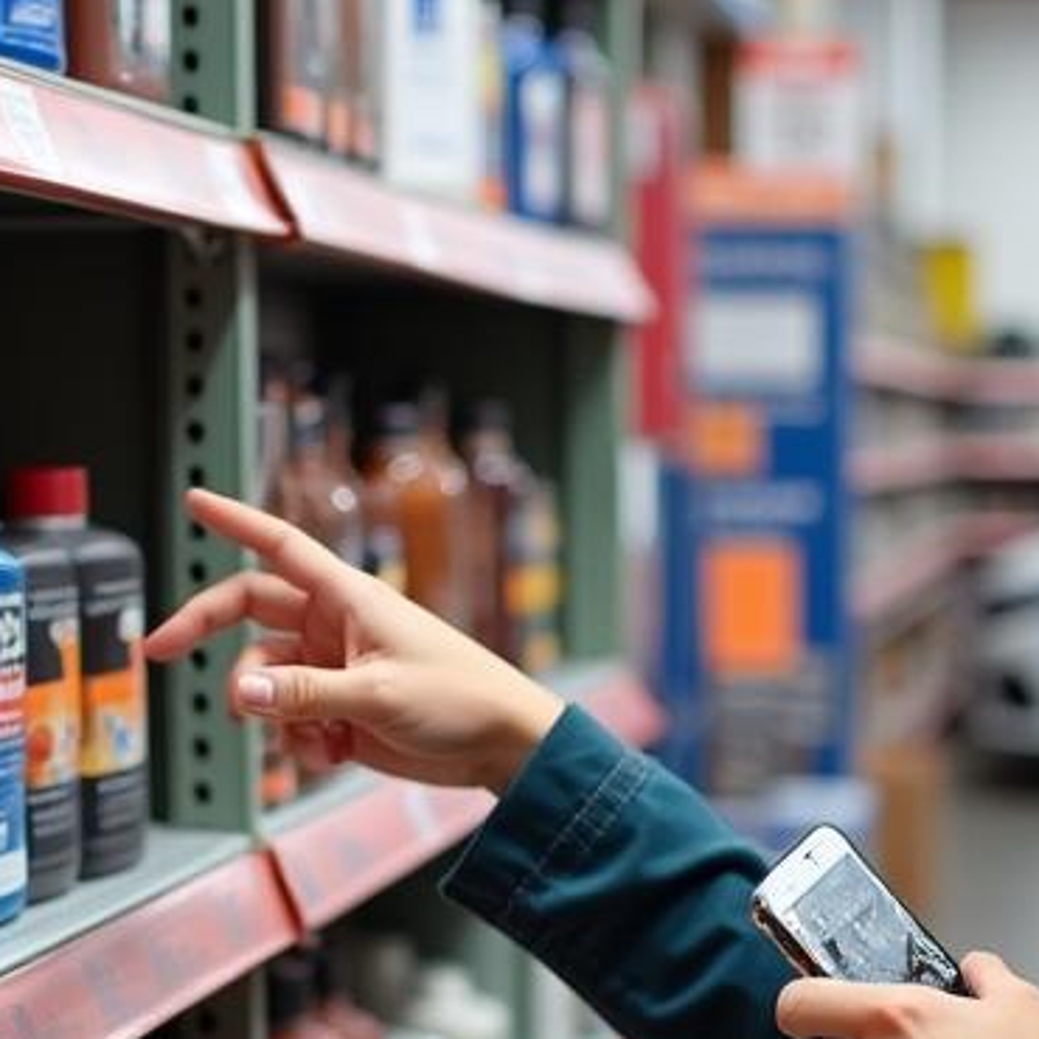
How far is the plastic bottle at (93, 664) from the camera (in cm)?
175.7
